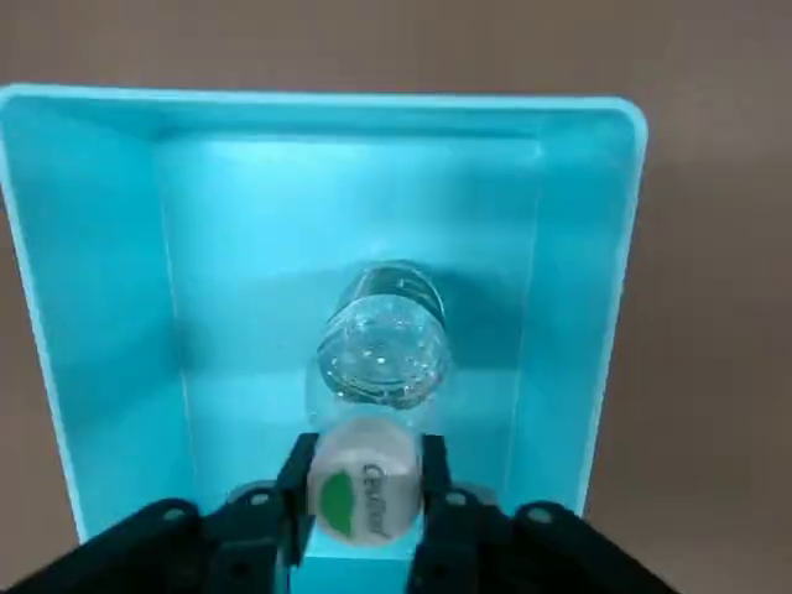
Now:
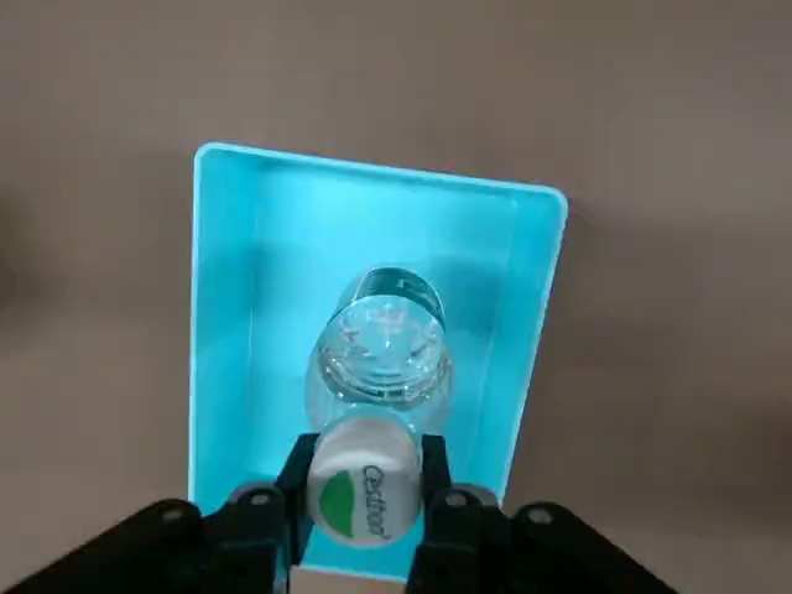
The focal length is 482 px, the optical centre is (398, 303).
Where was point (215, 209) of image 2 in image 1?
[63, 202]
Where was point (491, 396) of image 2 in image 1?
[528, 430]
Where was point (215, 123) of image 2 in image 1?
[78, 74]
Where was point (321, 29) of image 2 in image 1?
out of view
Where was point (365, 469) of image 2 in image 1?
moved
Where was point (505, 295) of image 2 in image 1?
[534, 284]
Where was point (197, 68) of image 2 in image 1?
out of view
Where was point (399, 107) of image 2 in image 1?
[348, 17]
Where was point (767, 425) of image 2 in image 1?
out of view
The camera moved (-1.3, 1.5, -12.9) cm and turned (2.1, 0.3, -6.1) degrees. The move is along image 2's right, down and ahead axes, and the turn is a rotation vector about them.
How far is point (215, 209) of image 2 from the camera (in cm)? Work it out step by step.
Match in image 1: (63, 202)
Lens distortion: small
With the camera's turn undone = (63, 202) rotated by (-2.1, -0.3, 6.1) degrees = (74, 185)
Parallax in x = 74 − 215 = -141 px
Pixels from centre = 74 − 398 = -324 px
Depth = (focal length × move right − pixels from centre × move ahead) ÷ parallax = (482 × (-1.3) − (-324) × (-12.9)) ÷ (-141) = (-626.6 − 4179.6) ÷ (-141) = -4806.2 ÷ (-141) = 34.1 cm
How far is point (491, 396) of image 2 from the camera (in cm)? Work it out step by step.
Match in image 1: (528, 430)
Lens distortion: small
With the camera's turn undone = (528, 430) rotated by (-2.1, -0.3, 6.1) degrees = (511, 462)
Parallax in y = 462 − 396 = 66 px
Pixels from centre = 462 − 303 = 159 px
Depth = (focal length × move down − pixels from centre × move ahead) ÷ parallax = (482 × 1.5 − 159 × (-12.9)) ÷ 66 = (723 − (-2051.1)) ÷ 66 = 2774.1 ÷ 66 = 42.0 cm
